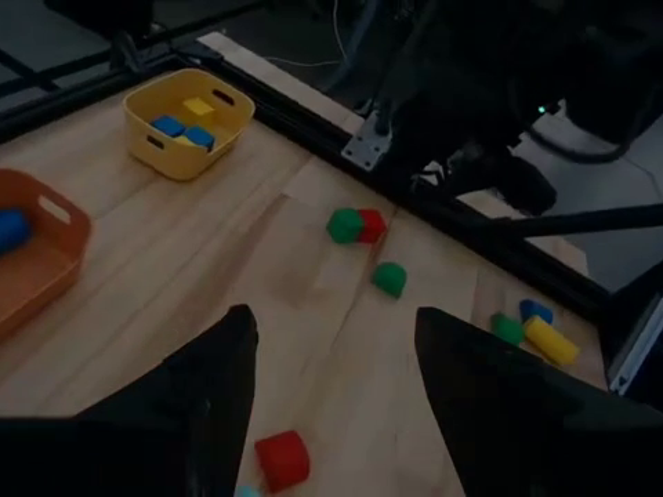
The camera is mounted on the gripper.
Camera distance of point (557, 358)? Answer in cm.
Approx. 56.0 centimeters
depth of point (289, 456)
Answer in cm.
Approx. 32.6 centimeters
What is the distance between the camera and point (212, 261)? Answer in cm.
Approx. 44.3 centimeters
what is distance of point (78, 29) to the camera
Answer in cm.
Approx. 219.4 centimeters
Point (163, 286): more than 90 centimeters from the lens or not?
Nope
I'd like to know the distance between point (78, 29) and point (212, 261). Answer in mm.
Approx. 2393 millimeters
